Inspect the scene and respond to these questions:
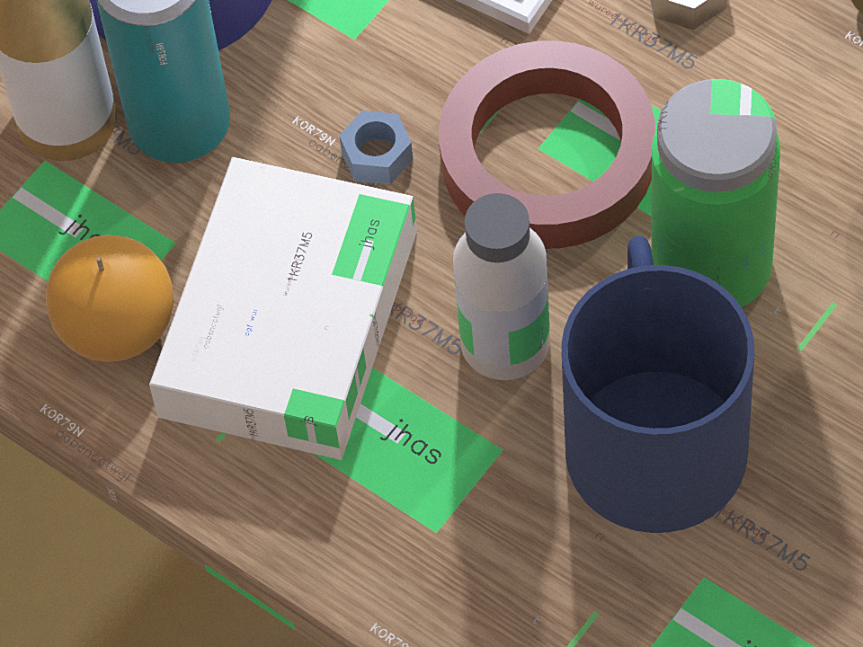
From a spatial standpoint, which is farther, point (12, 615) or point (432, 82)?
point (12, 615)

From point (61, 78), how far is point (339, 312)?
182mm

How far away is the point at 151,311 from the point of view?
1648mm

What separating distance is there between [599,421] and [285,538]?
0.593 feet

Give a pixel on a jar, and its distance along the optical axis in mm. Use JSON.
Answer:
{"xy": [716, 185], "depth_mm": 1572}

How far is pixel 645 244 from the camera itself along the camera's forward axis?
5.250 ft

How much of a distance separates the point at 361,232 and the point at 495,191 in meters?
0.07

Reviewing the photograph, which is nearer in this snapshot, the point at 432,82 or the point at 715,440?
the point at 715,440

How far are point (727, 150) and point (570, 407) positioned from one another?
139mm

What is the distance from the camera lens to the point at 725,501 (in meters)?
1.62

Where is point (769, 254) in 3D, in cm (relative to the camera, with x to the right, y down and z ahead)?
(16.4, -3.3, 165.5)

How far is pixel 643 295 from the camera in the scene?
1.59m

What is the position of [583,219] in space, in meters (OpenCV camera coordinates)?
(0.075, -0.051, 1.684)

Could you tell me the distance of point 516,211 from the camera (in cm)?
158.0

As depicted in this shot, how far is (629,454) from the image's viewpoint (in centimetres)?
155.6

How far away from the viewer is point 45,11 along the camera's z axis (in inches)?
64.57

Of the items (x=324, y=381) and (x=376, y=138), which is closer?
(x=324, y=381)

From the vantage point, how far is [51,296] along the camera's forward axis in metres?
1.65
